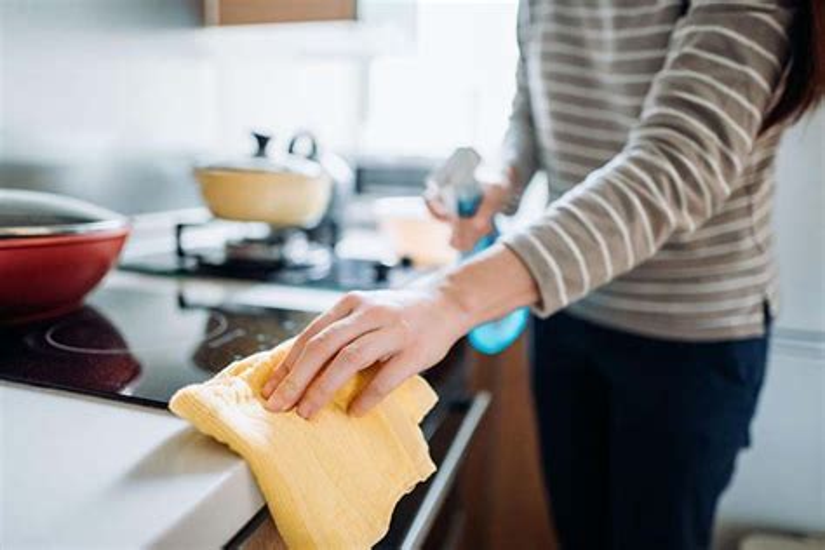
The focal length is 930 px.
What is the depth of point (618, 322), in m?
1.15
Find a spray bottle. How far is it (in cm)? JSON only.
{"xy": [467, 206], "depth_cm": 118.7}
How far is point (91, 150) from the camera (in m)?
1.35
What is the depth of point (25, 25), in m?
1.22
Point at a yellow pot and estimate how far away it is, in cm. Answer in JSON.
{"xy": [267, 195], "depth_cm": 129.7}
